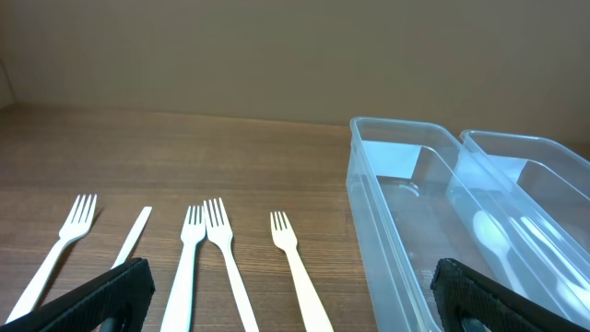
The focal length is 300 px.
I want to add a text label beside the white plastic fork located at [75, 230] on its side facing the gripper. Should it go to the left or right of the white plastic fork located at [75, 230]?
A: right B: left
A
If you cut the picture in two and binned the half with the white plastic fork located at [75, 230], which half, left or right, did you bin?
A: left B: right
A
